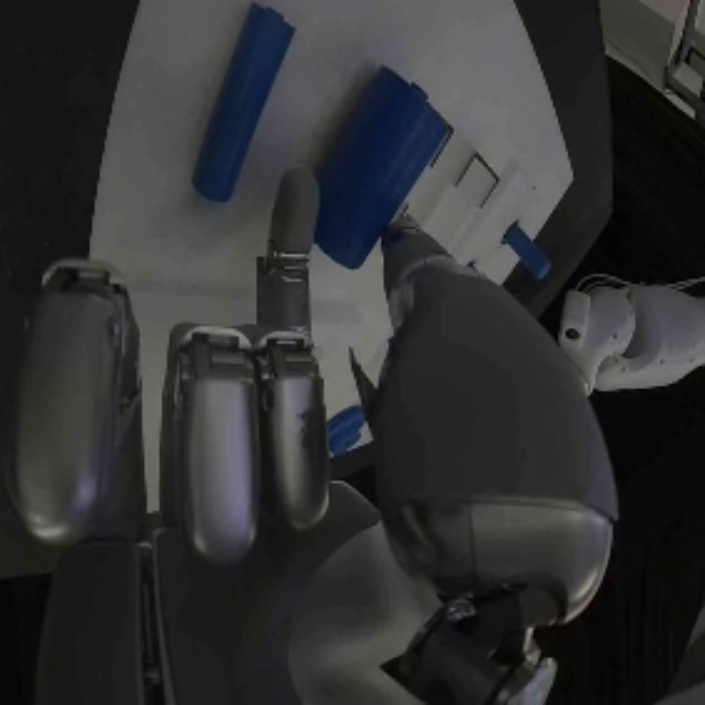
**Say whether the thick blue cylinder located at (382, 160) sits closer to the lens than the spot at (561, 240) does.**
Yes

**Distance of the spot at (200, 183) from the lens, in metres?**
0.091

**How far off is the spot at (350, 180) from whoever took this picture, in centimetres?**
11.9

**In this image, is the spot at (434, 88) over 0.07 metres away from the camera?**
Yes

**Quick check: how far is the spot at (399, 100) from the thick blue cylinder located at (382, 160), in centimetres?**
1.9

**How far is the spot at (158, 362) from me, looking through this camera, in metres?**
0.132

